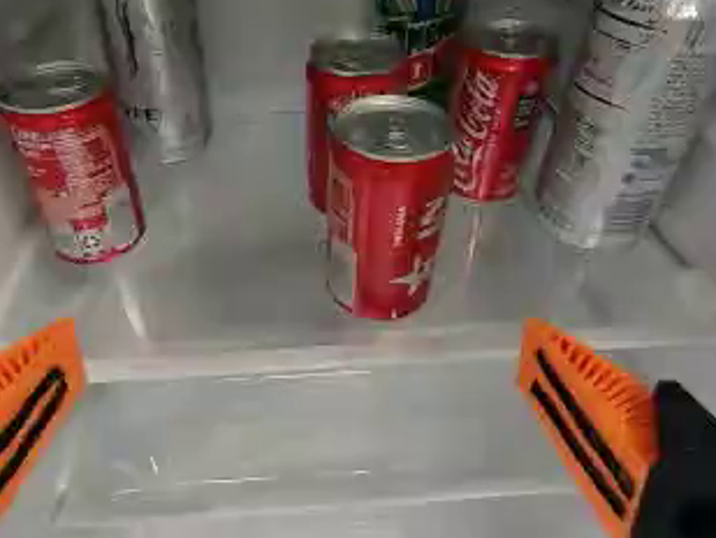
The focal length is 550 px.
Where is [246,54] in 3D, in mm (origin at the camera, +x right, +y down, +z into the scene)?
(-90, -173, 427)

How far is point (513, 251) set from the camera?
1.181 ft

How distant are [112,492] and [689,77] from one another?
44.1 centimetres

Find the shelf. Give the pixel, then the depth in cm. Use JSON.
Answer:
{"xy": [235, 279], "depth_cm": 32.3}

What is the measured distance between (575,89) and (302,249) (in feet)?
0.579

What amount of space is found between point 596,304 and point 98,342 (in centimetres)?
28.3

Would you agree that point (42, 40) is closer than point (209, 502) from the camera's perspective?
Yes

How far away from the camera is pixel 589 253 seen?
0.356 meters

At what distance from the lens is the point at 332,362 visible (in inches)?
11.10

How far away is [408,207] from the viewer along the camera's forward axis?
0.245 m

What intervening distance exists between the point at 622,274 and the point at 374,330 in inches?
6.32

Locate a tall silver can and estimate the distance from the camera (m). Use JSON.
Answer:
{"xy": [151, 47], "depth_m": 0.319}

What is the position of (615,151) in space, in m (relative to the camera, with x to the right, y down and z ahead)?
(0.131, -0.061, 0.295)

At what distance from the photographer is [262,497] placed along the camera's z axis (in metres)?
0.416

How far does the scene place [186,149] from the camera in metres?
0.376

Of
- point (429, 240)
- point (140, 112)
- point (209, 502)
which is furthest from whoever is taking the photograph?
point (209, 502)

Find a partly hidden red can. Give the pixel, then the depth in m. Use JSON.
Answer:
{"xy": [330, 80], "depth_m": 0.286}

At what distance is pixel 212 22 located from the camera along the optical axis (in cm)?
40.6

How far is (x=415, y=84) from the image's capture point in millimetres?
401

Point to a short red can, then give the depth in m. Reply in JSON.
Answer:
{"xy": [72, 182], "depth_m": 0.267}

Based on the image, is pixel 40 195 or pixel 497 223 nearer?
pixel 40 195
